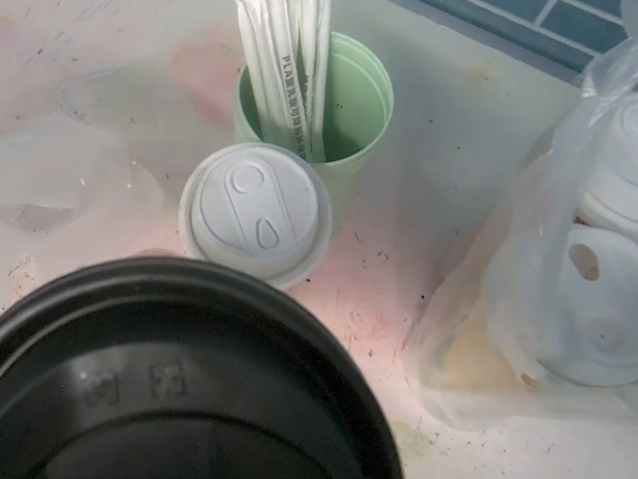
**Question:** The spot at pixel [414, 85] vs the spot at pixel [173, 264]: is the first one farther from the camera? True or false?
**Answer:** True

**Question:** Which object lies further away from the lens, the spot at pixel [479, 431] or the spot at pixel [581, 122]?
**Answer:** The spot at pixel [479, 431]

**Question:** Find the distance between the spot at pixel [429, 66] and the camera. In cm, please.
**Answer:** Approx. 61 cm

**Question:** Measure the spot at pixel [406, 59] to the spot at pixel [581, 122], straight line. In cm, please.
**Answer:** Approx. 34 cm

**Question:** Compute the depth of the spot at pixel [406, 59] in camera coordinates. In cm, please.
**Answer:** Approx. 61 cm

